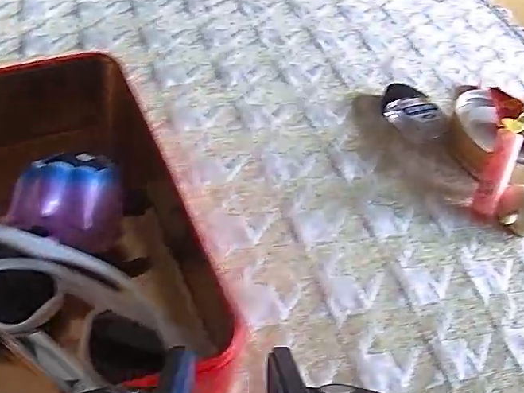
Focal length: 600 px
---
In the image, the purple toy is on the left.
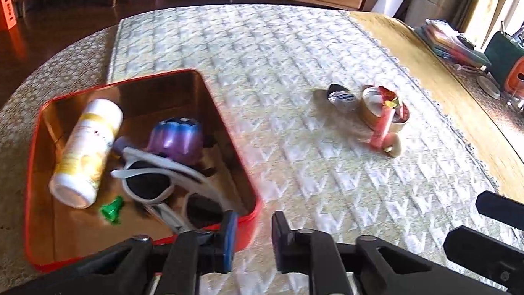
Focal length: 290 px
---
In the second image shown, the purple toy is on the left.
